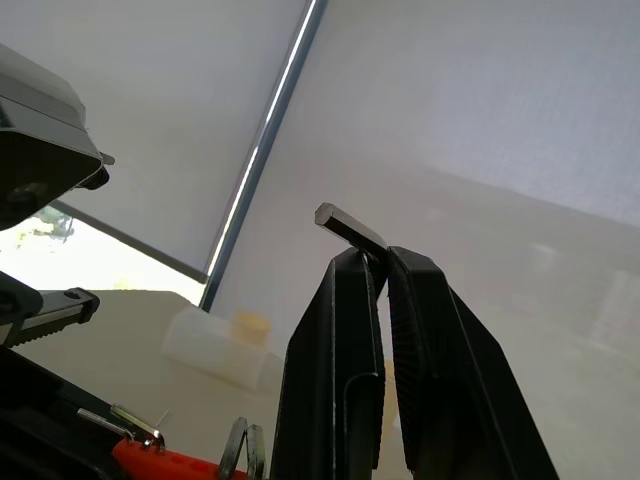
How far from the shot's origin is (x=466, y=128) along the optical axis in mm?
731

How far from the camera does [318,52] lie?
90.2 cm

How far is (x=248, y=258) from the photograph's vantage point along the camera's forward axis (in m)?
0.971

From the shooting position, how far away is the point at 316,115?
2.958 ft

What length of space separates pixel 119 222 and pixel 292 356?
102.6 cm

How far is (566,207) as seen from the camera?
0.641 meters

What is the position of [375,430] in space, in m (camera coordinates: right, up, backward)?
(0.010, -0.031, -0.065)

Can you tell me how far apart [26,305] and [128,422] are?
0.050 m

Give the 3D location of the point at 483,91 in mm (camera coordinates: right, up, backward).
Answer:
(310, 272, -717)

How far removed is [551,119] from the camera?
65.5 cm

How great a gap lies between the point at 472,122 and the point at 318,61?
0.385 meters

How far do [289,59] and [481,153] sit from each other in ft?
1.662

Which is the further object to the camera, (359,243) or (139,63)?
(139,63)

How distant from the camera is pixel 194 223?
101.7 centimetres

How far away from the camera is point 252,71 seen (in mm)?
931

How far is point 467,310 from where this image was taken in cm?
7.2

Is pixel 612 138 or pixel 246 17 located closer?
pixel 612 138

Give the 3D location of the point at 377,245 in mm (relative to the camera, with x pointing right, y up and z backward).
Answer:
(15, -1, -97)

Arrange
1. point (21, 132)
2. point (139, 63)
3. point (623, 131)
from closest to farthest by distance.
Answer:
point (21, 132) → point (623, 131) → point (139, 63)

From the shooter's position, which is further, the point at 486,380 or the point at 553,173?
the point at 553,173

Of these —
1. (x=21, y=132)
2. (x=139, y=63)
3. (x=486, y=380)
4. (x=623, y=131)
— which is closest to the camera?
(x=486, y=380)

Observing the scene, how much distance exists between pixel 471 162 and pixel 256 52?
1.820 ft

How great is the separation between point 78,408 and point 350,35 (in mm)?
910
